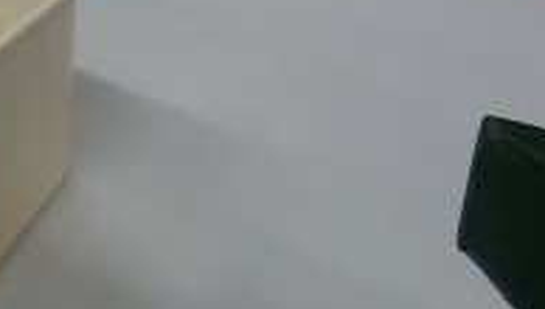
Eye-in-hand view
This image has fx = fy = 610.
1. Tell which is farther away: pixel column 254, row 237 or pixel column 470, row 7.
pixel column 470, row 7
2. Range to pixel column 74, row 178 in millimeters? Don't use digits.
two hundred twenty-seven millimetres
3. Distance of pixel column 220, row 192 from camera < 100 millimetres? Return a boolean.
false
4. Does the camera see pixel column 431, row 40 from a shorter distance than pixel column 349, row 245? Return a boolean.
false
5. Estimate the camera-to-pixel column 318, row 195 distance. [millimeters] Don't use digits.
two hundred forty-three millimetres
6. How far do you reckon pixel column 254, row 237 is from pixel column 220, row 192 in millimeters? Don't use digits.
twenty-three millimetres
